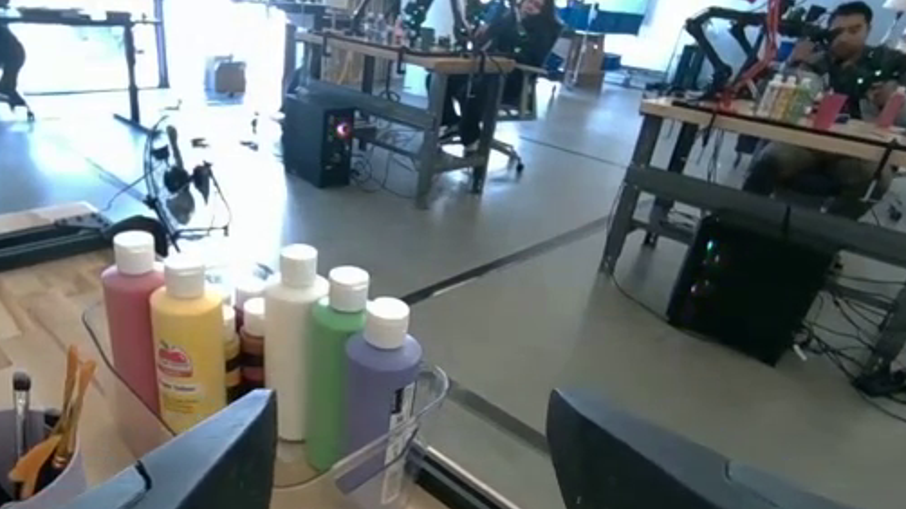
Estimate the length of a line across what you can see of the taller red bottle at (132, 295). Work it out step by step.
True span ≈ 12.3 cm
Edge pixels: (132, 231), (132, 390)
Apparent span = 390 − 231 = 159 px
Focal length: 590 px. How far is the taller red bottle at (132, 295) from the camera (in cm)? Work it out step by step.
Depth = focal length × true span / apparent span = 590 × 12.3 / 159 = 45.6 cm
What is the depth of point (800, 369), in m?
2.334
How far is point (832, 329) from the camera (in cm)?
255.3
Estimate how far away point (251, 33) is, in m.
4.904
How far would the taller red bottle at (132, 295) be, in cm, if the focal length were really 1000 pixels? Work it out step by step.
Depth = focal length × true span / apparent span = 1000 × 12.3 / 159 = 77.4 cm
